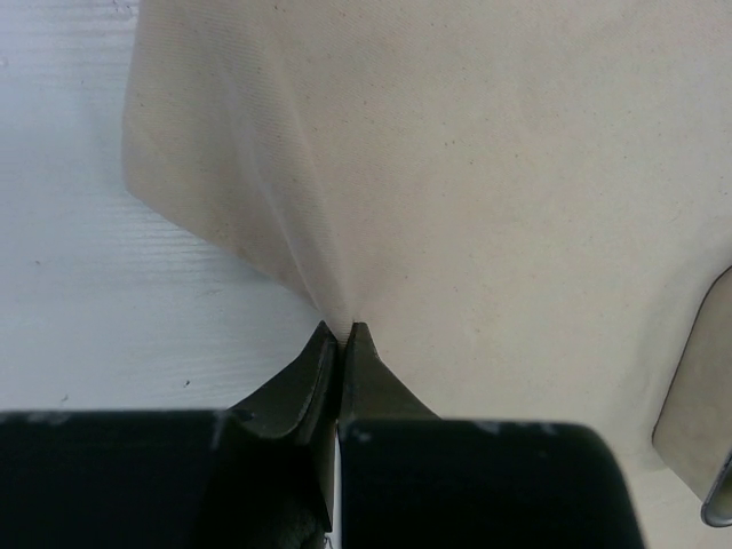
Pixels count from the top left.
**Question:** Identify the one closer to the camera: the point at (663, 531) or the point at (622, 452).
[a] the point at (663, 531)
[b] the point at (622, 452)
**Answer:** [b] the point at (622, 452)

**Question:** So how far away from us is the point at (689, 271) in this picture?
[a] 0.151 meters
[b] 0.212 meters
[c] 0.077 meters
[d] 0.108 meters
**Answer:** [b] 0.212 meters

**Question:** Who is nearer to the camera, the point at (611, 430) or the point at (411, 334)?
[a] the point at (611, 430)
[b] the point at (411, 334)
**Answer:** [b] the point at (411, 334)

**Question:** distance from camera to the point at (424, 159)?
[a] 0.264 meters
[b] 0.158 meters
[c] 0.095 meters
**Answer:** [b] 0.158 meters

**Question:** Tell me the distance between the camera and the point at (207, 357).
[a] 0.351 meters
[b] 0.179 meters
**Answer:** [b] 0.179 meters

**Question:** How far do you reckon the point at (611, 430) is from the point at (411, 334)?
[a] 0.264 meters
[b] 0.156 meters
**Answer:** [b] 0.156 meters

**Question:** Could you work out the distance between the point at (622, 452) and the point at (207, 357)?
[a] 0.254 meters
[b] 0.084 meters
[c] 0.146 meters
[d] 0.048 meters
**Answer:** [a] 0.254 meters

